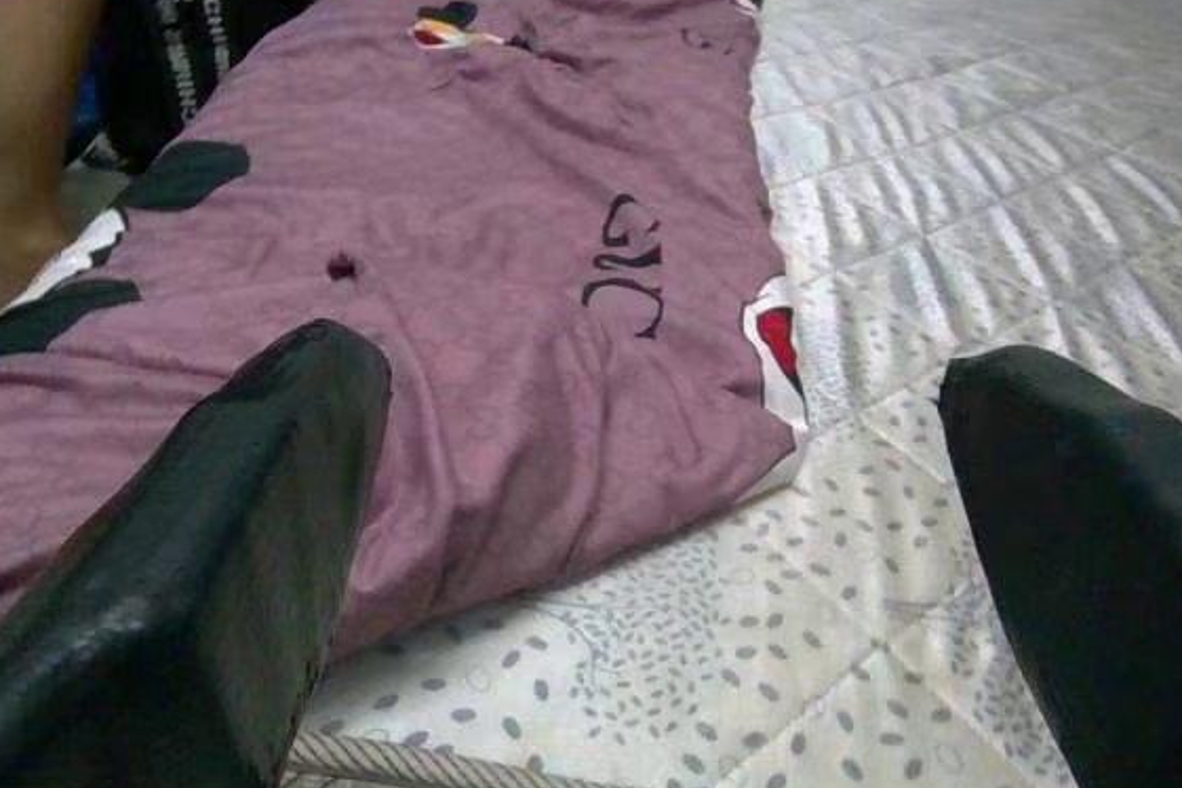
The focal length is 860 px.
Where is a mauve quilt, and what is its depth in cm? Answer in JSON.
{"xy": [485, 161], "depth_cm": 58.5}
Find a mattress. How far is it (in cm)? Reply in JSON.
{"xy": [1014, 146], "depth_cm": 74.8}
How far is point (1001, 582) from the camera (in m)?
0.091
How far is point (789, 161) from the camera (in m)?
0.679
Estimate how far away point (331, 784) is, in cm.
28.5
